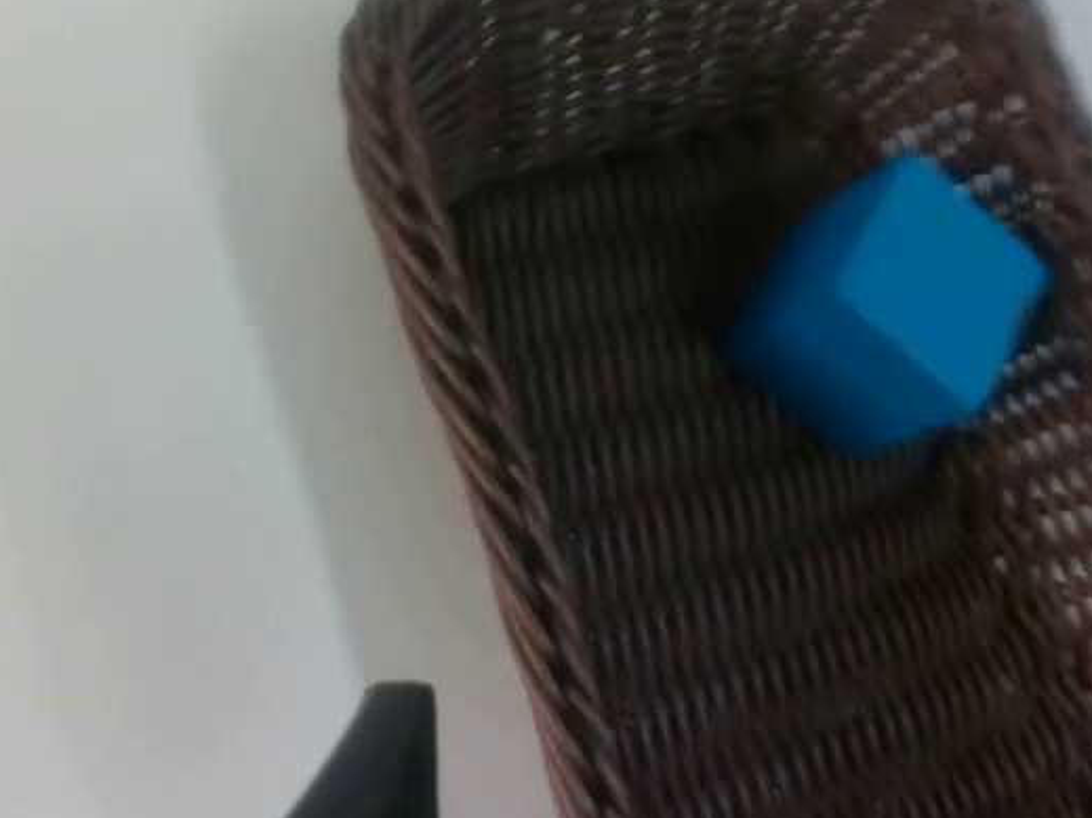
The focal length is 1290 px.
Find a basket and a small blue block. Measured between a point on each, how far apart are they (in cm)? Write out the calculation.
Basket: at (817, 671), depth ~ 34.2 cm
Small blue block: at (882, 324), depth ~ 30.7 cm
Difference in the image plane ~ 8.9 cm
Depth difference = 34.2 - 30.7 = 3.5 cm
Distance = sqrt(difference in the image plane**2 + depth difference**2) = sqrt(8.9**2 + 3.5**2) = 9.6 cm
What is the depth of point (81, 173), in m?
0.330
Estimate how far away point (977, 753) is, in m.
0.349
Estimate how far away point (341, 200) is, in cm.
34.9
